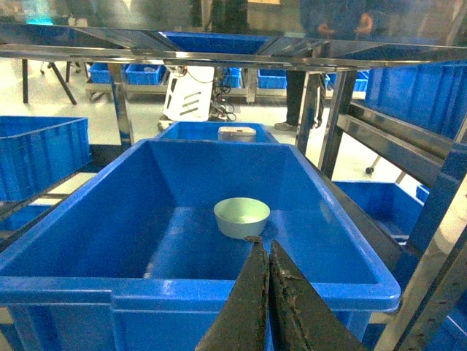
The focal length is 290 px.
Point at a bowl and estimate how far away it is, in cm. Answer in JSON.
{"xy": [241, 216], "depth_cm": 66.7}
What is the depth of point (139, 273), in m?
0.495
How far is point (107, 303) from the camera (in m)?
0.230
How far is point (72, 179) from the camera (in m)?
1.035
